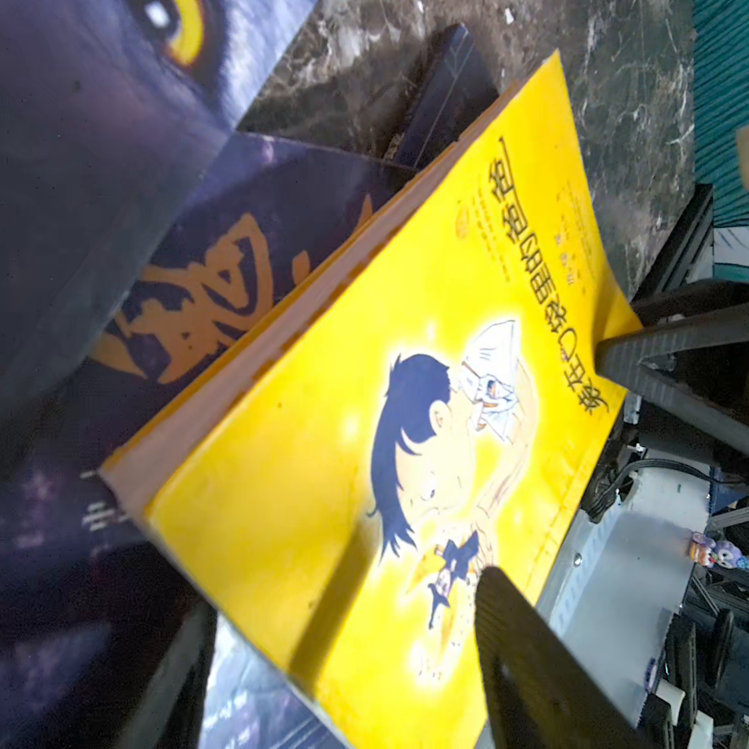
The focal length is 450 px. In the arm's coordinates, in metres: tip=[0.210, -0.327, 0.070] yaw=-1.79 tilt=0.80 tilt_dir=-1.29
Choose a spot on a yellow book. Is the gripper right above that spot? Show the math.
Yellow book: at (376, 453)
Where the gripper would land: (332, 589)
Error right in the picture: about 0.016 m
Error up in the picture: about 0.024 m
Picture right, in the arm's axes = (cos(yaw), sin(yaw)) = (cos(-1.79), sin(-1.79)) = (-0.217, -0.976)
Picture up, in the arm's axes = (-sin(yaw), cos(yaw)) = (0.976, -0.217)
Move = error right * picture right + error up * picture up = 0.016 * (-0.217, -0.976) + 0.024 * (0.976, -0.217) = (0.020, -0.021) m
Goal = tip + move = (0.210, -0.327) + (0.020, -0.021) = (0.230, -0.348) m
Length of the move = sqrt(0.020^2 + (-0.021)^2) = 0.029 m
Lined up (within 0.02 m)? 0.029 >= 0.02, so no
